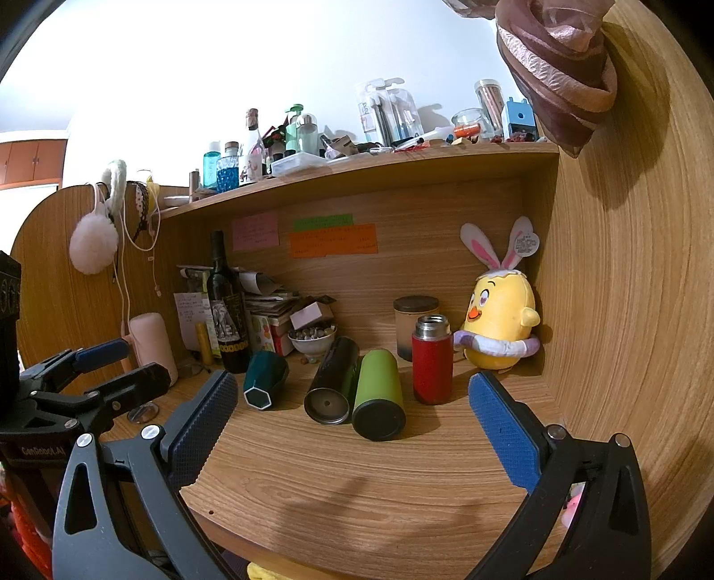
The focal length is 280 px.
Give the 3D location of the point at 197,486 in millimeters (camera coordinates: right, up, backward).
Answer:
(-186, -225, -231)

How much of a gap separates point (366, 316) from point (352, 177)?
0.334 meters

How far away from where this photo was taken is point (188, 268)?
575 millimetres

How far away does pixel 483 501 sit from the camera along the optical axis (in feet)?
0.643

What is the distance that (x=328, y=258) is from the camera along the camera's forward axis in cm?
63.1

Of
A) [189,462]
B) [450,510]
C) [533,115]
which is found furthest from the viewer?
[533,115]

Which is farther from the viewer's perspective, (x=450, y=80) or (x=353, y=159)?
(x=450, y=80)

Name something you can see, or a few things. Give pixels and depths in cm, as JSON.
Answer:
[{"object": "table", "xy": [357, 491], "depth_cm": 24.0}]

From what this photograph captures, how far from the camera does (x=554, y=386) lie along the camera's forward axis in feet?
1.082

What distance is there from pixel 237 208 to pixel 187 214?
0.116 m

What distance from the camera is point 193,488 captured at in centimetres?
22.6

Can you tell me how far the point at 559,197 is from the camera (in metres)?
0.291

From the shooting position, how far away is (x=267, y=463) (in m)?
0.285

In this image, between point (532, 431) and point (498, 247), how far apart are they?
0.534 metres

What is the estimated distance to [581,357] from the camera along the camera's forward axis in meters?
0.254

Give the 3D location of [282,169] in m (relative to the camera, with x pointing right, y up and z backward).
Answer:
(-0.101, 0.185, -0.357)

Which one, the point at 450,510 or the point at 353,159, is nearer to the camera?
the point at 450,510

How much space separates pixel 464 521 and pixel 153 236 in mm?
743
